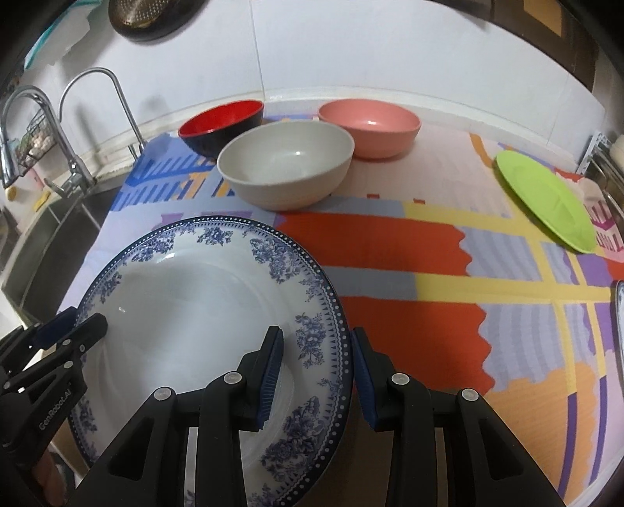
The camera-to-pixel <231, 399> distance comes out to 6.6 centimeters.
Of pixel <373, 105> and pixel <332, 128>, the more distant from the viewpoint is pixel <373, 105>.
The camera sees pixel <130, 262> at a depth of 15.3 centimeters.
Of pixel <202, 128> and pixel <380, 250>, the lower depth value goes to pixel <380, 250>.
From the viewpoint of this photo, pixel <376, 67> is 26.9 centimeters away.
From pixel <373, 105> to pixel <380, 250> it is 23.6 centimeters.
